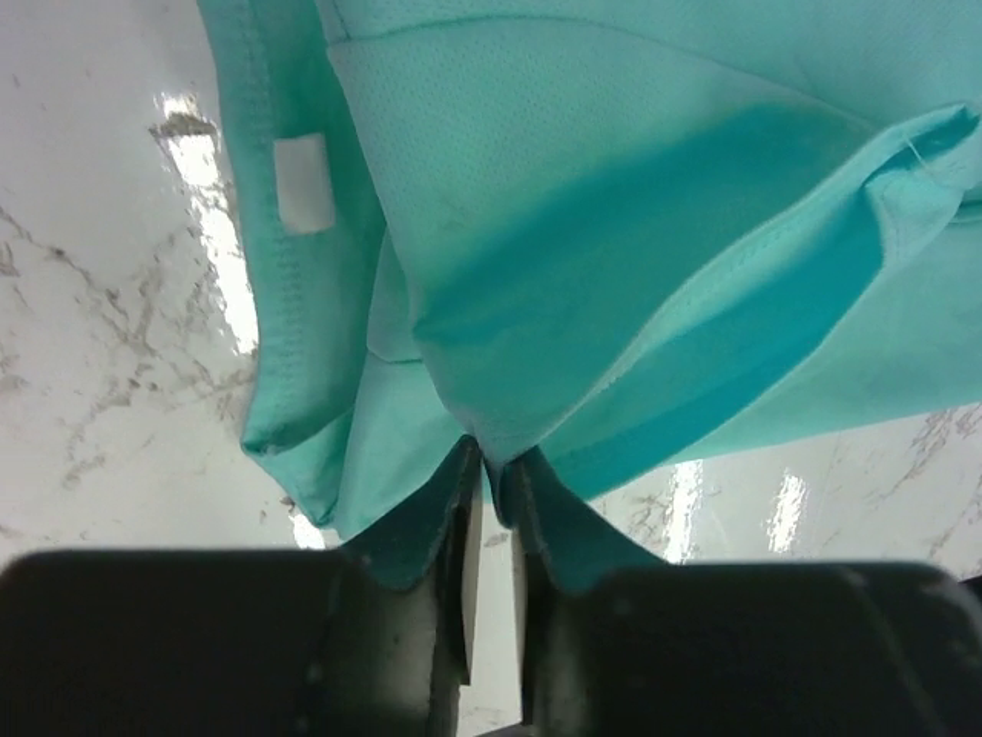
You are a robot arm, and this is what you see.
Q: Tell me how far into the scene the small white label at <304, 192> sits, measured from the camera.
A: 15.8 cm.
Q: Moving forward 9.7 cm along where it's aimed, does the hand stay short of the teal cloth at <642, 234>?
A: No.
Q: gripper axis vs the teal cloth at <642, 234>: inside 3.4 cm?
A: No.
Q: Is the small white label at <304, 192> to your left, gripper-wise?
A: Yes.
